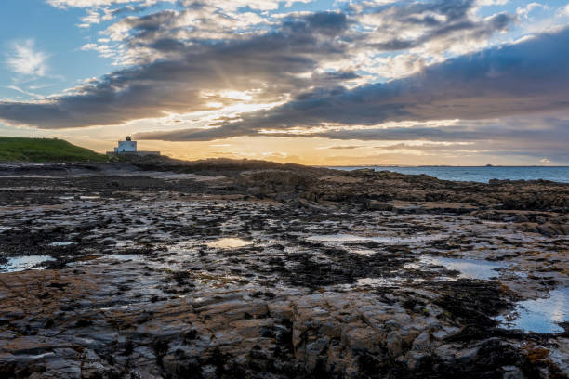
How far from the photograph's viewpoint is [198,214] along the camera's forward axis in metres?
15.8

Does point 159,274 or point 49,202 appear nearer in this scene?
point 159,274

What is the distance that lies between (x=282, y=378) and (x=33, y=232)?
1063cm

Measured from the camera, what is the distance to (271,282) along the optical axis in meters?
6.87

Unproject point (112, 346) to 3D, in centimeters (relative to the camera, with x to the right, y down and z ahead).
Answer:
(-205, 188, 428)

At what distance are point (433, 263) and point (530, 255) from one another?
8.57 feet

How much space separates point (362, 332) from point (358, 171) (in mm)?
43277

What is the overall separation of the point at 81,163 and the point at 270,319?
7131 centimetres

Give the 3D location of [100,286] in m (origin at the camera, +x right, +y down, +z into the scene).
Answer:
(-3.10, 1.64, 6.06)

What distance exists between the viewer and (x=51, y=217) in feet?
45.1

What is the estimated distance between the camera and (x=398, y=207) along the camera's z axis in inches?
732

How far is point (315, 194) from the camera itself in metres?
22.9

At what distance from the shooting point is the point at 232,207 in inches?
714

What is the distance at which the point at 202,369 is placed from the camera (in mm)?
4090

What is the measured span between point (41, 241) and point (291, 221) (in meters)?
8.42

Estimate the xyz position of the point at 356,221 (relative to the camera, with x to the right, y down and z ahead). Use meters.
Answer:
(2.96, 1.32, 14.77)

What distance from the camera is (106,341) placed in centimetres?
438

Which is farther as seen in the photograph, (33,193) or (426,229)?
(33,193)

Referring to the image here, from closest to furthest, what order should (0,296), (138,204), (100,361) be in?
(100,361)
(0,296)
(138,204)

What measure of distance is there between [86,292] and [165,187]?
25.9 meters

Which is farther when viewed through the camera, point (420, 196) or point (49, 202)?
point (420, 196)

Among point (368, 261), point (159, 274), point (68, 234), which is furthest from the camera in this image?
point (68, 234)

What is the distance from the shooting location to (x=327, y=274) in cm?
755
